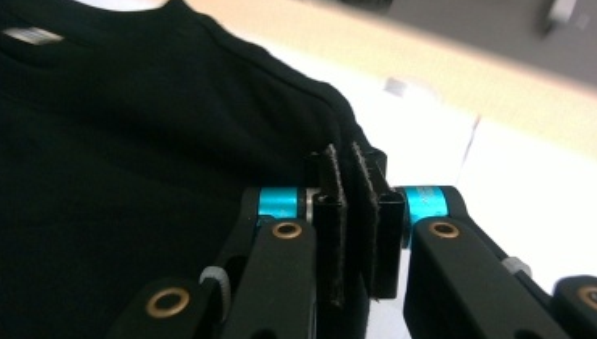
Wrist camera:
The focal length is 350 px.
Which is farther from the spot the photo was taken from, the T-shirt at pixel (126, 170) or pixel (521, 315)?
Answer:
The T-shirt at pixel (126, 170)
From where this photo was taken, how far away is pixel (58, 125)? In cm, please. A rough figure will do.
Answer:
20 centimetres
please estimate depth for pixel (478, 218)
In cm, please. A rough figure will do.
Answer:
19 centimetres
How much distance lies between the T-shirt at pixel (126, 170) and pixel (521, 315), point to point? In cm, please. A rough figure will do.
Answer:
18 centimetres
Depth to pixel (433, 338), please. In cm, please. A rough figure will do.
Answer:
6 centimetres
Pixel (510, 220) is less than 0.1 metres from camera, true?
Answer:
Nope
